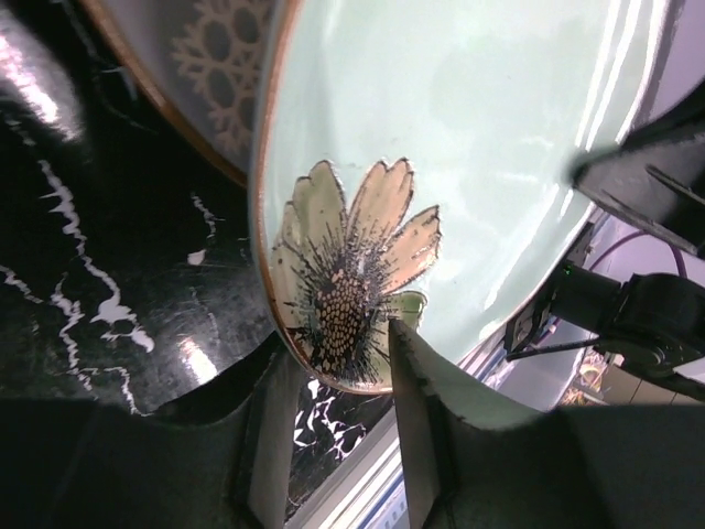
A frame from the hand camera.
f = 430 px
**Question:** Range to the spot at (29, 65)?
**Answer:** 3.8 inches

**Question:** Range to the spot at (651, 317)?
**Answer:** 15.7 inches

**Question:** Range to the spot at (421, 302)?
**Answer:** 6.7 inches

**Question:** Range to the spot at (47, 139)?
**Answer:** 4.1 inches

